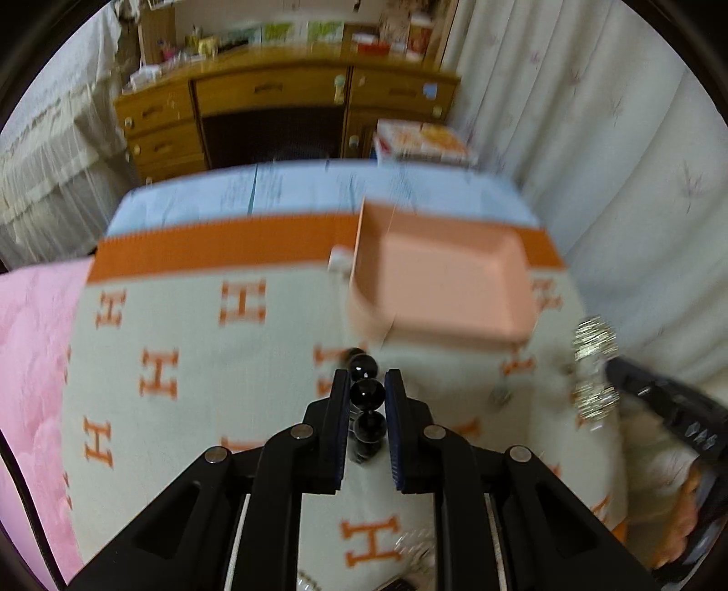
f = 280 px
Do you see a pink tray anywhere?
Yep.
